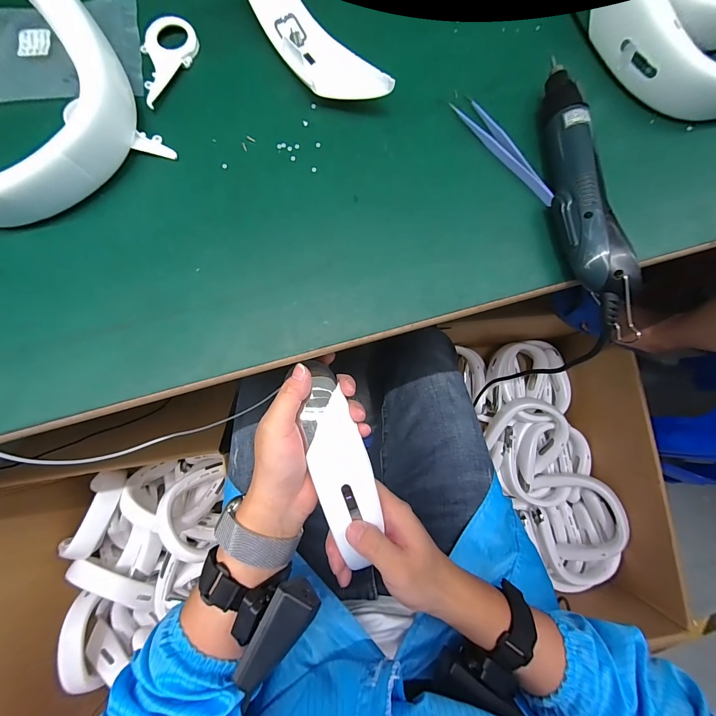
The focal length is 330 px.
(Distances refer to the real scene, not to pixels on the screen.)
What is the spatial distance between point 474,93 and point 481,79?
0.72 inches

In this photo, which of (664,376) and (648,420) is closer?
(648,420)

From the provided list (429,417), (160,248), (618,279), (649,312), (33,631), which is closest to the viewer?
(618,279)

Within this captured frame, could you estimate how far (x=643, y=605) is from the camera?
78.8 cm

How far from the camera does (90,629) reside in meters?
0.73

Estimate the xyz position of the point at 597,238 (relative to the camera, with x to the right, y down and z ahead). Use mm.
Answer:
(186, -93, 253)

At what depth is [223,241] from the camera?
0.28m

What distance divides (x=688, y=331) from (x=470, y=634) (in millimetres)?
641

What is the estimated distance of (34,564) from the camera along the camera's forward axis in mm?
665

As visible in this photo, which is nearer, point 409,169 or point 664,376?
point 409,169

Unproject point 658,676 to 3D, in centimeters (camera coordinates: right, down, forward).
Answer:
(24.5, 26.0, 26.6)

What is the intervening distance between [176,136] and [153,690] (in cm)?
43.5

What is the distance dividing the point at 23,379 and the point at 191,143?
0.24 meters

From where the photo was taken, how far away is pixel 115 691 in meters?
0.23

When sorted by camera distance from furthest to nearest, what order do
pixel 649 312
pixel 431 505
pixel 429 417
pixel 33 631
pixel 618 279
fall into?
pixel 649 312 → pixel 33 631 → pixel 429 417 → pixel 431 505 → pixel 618 279

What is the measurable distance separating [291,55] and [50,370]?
33.9 cm

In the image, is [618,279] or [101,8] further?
[101,8]

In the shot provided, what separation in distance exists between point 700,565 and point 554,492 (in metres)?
0.65

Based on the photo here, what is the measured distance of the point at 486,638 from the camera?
0.27m

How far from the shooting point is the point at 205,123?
29.4cm

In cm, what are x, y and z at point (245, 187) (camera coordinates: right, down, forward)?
(-9.8, -14.9, 28.5)

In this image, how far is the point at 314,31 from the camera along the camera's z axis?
12.10 inches

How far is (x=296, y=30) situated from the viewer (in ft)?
1.00
